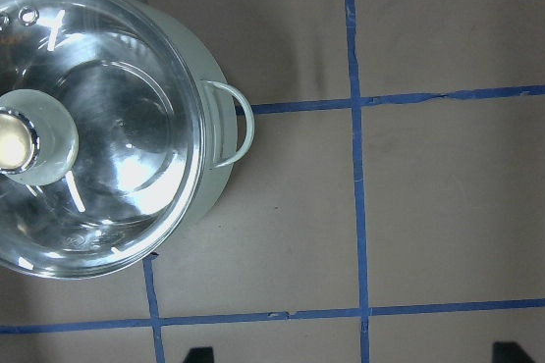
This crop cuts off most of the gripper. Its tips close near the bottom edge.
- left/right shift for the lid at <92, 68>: 21.9 cm left
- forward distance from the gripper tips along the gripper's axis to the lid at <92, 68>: 27.3 cm
